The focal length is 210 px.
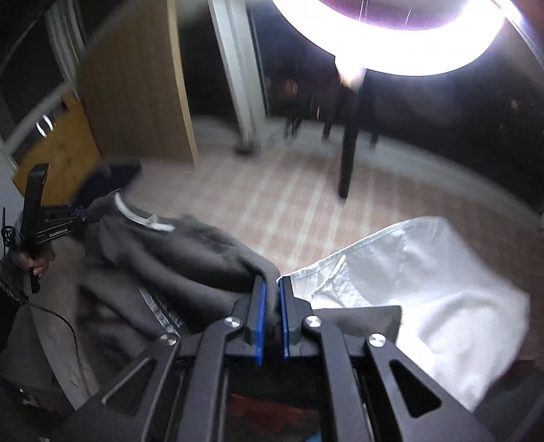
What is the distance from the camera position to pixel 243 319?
7.6cm

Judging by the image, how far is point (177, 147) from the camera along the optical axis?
434 millimetres

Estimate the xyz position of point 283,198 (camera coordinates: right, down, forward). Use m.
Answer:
(0.020, -0.048, 0.374)

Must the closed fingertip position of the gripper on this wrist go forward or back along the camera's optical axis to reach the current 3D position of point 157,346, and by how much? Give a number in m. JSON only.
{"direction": "back", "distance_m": 0.076}

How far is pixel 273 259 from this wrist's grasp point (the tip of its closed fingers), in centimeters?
17.9

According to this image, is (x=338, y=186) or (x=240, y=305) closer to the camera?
(x=240, y=305)

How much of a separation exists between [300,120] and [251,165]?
163 millimetres

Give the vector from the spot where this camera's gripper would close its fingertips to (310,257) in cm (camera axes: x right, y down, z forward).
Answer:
(5.5, 1.2, 17.2)

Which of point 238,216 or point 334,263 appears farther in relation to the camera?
point 238,216

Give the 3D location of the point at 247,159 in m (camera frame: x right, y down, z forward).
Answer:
(-0.055, -0.148, 0.453)

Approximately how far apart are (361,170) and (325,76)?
0.21 m

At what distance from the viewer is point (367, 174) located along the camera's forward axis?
1.268 ft

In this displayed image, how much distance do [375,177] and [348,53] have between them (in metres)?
0.26

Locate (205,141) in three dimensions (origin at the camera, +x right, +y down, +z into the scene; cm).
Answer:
(-18.5, -23.2, 52.8)

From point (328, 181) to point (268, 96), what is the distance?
24.6 centimetres

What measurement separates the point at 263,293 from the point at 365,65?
27.2cm

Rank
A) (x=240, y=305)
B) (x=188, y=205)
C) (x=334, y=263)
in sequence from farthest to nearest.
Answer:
(x=188, y=205)
(x=334, y=263)
(x=240, y=305)

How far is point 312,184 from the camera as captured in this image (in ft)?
1.27

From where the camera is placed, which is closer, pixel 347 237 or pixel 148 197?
pixel 347 237

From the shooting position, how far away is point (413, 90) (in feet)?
0.89

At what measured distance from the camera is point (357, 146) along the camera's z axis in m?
0.43

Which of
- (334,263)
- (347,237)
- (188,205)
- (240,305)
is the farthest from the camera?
(188,205)

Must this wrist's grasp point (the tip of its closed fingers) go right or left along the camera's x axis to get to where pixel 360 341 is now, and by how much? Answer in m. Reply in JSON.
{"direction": "right", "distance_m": 0.031}

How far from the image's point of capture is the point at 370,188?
364 millimetres

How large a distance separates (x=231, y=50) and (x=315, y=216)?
35.4cm

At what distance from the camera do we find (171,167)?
48.3 cm

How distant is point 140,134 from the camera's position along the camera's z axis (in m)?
0.45
